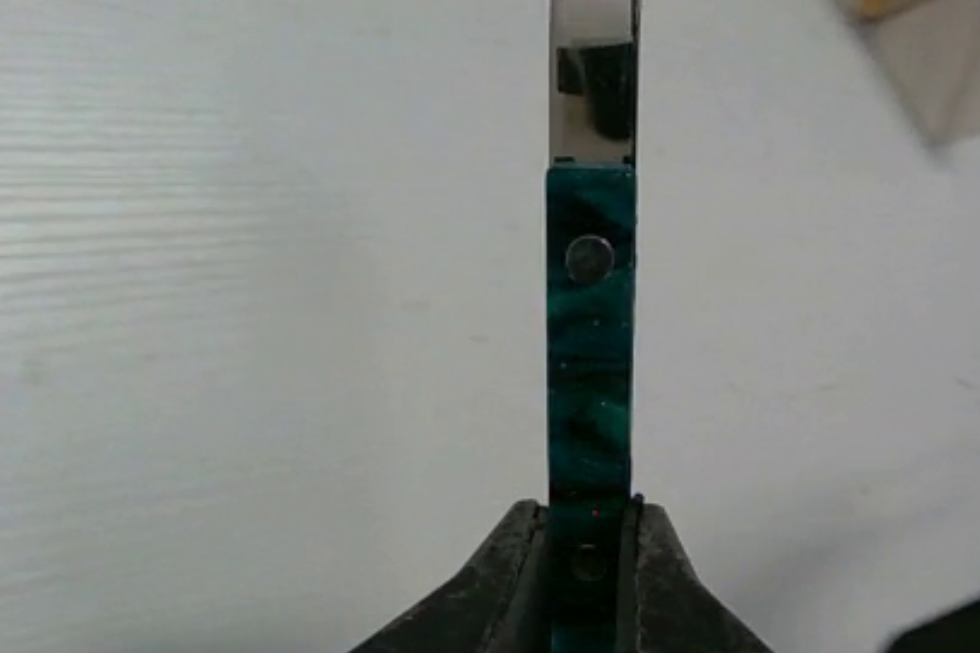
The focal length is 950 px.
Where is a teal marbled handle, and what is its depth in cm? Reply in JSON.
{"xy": [591, 201], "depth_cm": 11.7}
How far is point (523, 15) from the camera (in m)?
0.316
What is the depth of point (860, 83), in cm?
44.5
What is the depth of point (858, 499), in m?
0.429
